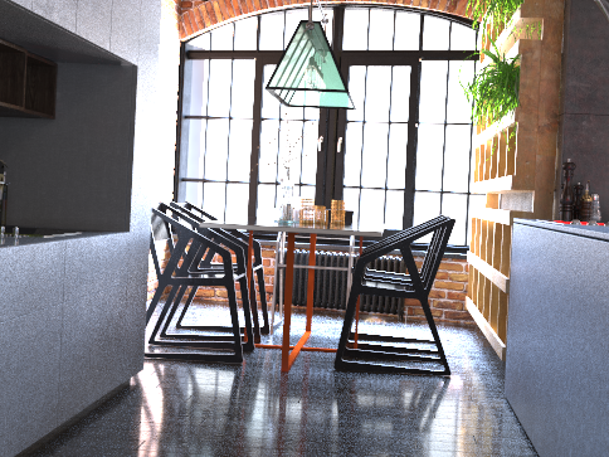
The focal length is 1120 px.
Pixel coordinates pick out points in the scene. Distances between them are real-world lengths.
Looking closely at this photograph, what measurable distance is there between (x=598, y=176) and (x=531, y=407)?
1403 mm

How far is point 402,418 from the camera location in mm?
4608

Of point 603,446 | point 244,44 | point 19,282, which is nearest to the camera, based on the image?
point 603,446

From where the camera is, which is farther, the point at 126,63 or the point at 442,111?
the point at 442,111

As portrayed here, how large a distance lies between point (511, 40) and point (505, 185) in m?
0.95

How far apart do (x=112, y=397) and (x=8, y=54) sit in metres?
1.49

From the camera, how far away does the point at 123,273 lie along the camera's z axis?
4782 millimetres

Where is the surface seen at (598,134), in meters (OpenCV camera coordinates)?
(1.37, -0.44, 5.17)

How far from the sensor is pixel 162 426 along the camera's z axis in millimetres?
4238

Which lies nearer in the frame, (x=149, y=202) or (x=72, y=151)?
(x=72, y=151)

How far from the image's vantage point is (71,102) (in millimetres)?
4853

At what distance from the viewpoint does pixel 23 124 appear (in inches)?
192

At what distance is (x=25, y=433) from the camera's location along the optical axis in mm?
3588

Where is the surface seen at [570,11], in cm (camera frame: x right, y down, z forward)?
(124, -101, 516)

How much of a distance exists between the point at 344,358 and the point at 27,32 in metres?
2.98

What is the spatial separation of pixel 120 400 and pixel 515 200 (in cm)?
333

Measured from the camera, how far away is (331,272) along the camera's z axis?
8522 mm

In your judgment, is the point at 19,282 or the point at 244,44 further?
the point at 244,44

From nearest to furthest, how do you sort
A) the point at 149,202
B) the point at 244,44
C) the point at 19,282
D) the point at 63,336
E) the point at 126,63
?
the point at 19,282
the point at 63,336
the point at 126,63
the point at 149,202
the point at 244,44

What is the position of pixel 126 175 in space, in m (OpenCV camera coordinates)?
(-0.77, -0.23, 4.84)

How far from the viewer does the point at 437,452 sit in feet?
13.2

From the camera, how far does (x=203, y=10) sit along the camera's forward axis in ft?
29.9

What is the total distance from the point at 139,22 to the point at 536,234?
6.27 feet
